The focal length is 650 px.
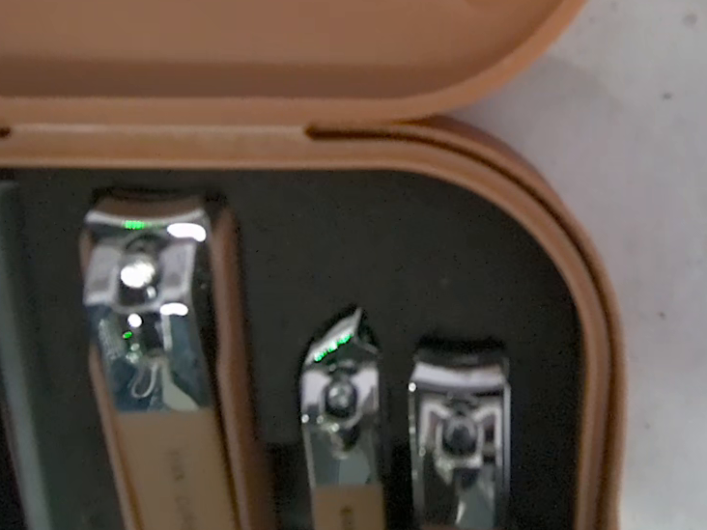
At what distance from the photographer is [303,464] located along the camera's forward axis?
98 millimetres

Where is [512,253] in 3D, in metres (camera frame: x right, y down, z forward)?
(0.021, -0.002, 0.081)

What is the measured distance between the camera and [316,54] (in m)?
0.082

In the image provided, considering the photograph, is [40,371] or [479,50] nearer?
[479,50]

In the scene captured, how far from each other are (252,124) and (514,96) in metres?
0.036

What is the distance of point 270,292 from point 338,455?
0.023m

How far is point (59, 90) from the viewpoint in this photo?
0.291 ft

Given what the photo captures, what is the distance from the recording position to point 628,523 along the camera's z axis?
106 millimetres

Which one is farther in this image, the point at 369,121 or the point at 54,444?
the point at 54,444

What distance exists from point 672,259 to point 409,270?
40 millimetres

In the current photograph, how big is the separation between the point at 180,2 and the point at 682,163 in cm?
7.0

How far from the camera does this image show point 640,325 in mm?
94

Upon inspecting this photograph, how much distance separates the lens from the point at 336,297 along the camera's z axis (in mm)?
88

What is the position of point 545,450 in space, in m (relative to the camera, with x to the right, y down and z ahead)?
(0.027, 0.023, 0.088)

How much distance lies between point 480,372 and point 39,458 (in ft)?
0.209

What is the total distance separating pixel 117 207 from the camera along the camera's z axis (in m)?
0.086

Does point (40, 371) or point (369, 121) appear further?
point (40, 371)

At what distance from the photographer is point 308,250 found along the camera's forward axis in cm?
8.6

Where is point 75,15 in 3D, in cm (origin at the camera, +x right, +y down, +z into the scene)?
(-3.4, -3.0, 8.6)

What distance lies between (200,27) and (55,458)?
0.197 ft

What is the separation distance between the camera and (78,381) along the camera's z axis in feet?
0.319
